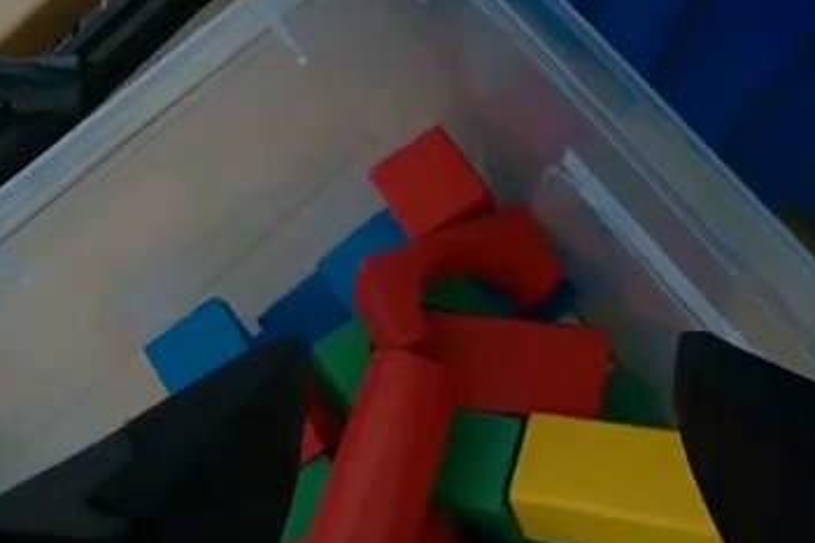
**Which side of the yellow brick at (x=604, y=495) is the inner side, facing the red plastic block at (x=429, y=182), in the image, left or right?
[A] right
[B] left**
B

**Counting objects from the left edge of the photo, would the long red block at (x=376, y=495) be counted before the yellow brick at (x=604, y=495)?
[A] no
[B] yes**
B

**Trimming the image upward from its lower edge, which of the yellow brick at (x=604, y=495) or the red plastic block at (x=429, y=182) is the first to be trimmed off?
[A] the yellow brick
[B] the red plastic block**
A

